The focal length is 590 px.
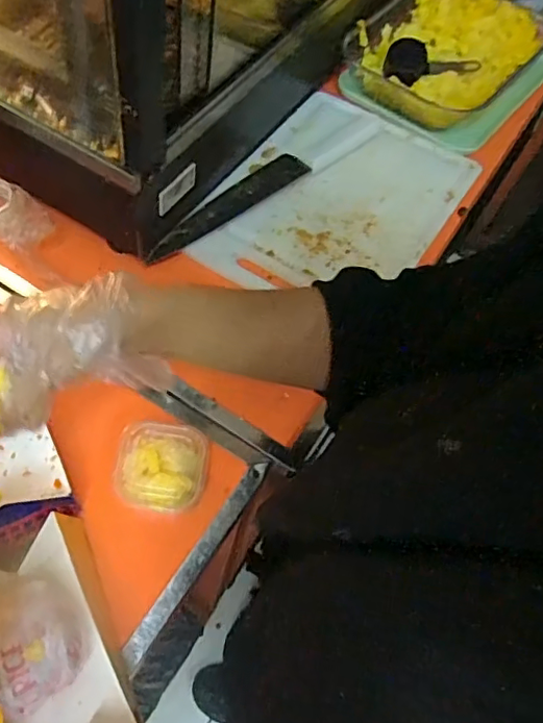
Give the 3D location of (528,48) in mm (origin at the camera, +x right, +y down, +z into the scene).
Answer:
(345, -425, 875)

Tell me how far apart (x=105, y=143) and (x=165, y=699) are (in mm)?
1030

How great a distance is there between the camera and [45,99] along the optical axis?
1.812 ft

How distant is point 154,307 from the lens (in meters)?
0.372

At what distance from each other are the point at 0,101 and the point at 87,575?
453mm

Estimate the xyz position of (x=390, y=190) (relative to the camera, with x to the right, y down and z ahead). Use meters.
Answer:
(0.138, -0.205, 0.743)

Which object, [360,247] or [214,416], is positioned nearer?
[214,416]

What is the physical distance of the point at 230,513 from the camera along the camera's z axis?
0.507m

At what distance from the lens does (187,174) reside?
0.602m

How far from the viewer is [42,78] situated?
54.9 cm

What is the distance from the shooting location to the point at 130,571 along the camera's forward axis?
1.567 feet

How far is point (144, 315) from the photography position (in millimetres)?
361

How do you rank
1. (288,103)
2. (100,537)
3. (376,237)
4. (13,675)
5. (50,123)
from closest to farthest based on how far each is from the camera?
(13,675) → (100,537) → (50,123) → (376,237) → (288,103)

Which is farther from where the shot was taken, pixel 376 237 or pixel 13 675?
pixel 376 237

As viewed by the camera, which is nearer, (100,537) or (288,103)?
(100,537)

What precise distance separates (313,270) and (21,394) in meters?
0.384

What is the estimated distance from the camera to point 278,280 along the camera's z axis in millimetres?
651

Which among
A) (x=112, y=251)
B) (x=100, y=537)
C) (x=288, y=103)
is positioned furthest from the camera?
(x=288, y=103)

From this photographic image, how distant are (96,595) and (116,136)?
1.310 ft

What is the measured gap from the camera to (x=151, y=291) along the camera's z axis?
38.6 centimetres

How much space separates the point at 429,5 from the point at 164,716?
4.125ft

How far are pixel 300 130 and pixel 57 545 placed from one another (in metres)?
0.566

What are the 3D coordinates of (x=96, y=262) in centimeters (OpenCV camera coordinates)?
(-19.1, -10.7, 62.3)
